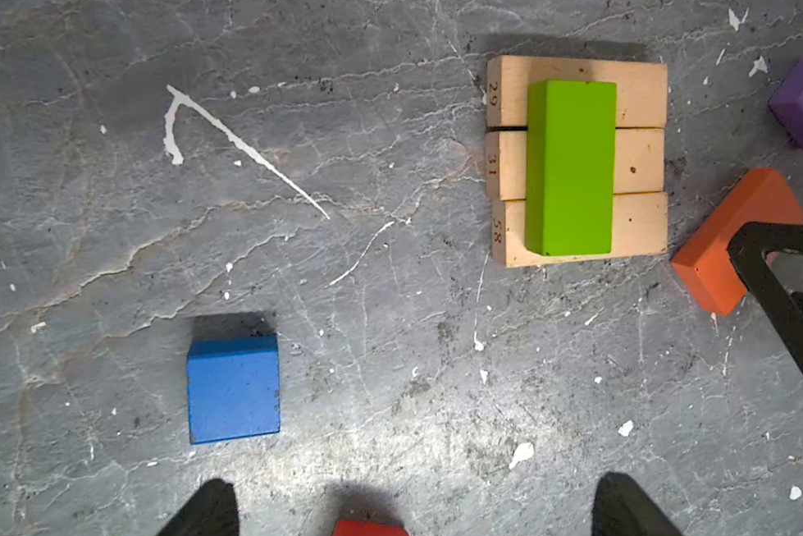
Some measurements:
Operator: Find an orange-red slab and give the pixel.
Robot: (714, 264)
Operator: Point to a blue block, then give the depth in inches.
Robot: (234, 388), 7.4 inches
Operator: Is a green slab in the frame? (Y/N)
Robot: Y
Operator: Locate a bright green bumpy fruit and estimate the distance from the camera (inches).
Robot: I can't find the bright green bumpy fruit in this picture.
